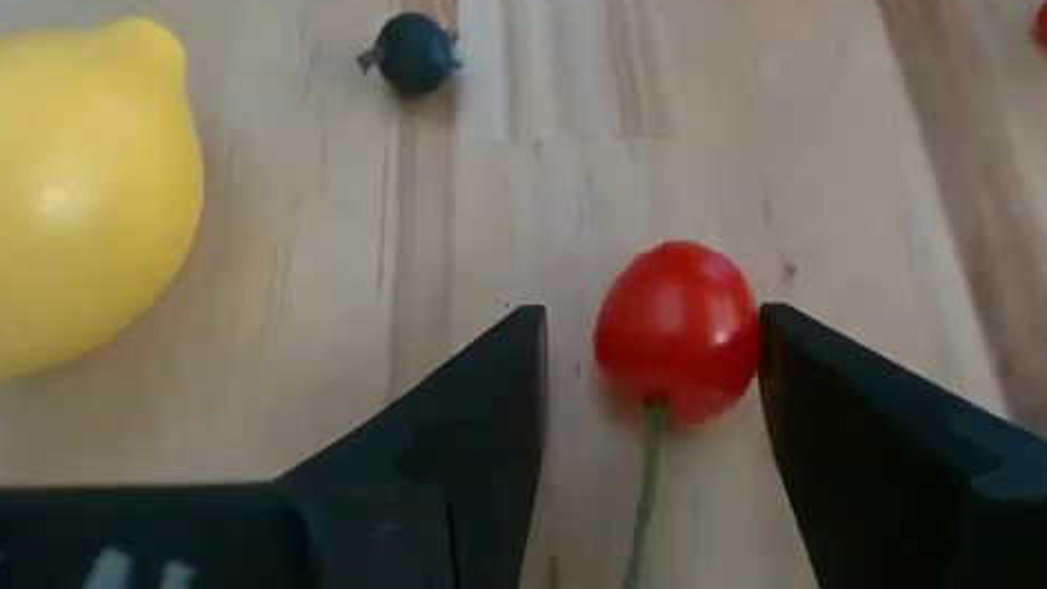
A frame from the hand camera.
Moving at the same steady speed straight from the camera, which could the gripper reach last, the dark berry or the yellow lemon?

the dark berry

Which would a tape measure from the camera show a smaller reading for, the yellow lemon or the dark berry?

the yellow lemon

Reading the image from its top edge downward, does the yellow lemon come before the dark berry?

no

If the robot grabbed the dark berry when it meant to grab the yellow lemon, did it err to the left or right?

right

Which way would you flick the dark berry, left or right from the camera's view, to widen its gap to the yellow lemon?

right

